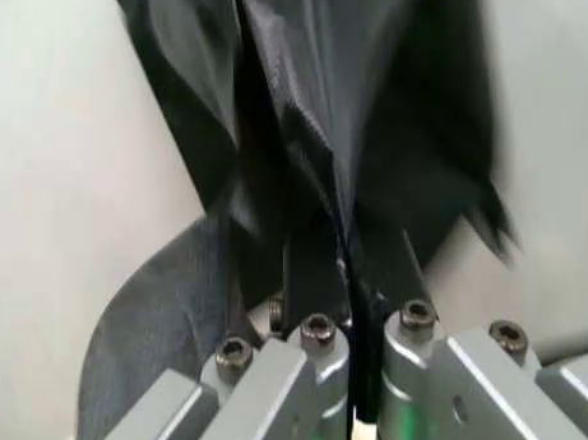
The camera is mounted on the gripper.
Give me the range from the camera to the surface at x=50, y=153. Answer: roughly 43.6 cm
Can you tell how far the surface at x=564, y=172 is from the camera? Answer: roughly 38.0 cm
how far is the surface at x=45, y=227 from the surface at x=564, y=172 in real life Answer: roughly 54.5 cm
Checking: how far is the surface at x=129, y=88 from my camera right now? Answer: roughly 40.1 cm
